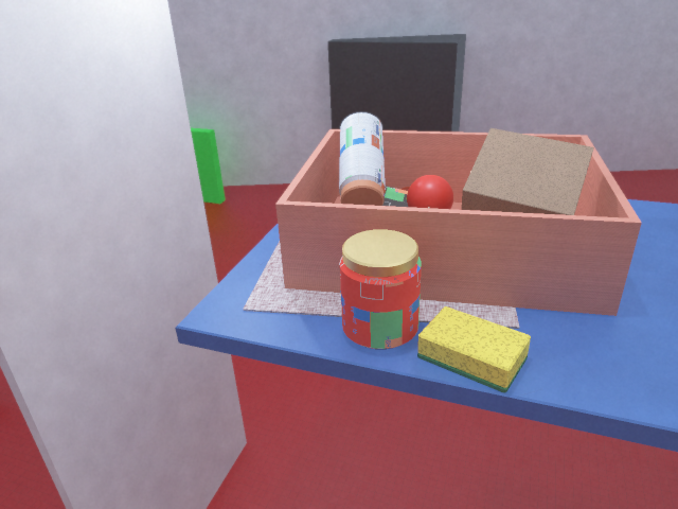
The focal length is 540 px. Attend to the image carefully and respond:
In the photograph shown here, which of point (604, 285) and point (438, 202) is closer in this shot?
point (604, 285)

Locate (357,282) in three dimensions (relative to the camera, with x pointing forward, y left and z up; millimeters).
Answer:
(543, -19, -28)

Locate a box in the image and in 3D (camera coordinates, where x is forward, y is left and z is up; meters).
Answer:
[527,175], at (0.644, -0.226, 0.095)

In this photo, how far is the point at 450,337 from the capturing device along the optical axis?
551 mm

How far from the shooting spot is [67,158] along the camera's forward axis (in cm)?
84.3

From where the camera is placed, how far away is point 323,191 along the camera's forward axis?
0.83 m

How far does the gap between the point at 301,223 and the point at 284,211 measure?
24 mm

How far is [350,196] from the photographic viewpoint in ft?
2.33

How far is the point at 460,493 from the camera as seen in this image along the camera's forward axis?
1439 millimetres

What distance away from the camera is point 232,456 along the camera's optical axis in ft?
5.04

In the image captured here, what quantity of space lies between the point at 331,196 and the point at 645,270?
0.47 meters

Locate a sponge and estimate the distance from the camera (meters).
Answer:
(474,348), 0.536 meters

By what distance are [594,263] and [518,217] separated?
3.97 inches

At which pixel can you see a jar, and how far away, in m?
(380, 288), 0.537 m

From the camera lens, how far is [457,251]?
2.033ft

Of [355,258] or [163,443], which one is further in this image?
[163,443]

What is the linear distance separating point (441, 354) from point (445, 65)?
2.51m

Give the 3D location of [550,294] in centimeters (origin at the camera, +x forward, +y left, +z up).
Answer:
(62.2, -24.6, -4.6)

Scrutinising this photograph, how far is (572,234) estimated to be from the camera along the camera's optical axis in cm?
58.1

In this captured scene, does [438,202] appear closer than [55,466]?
Yes
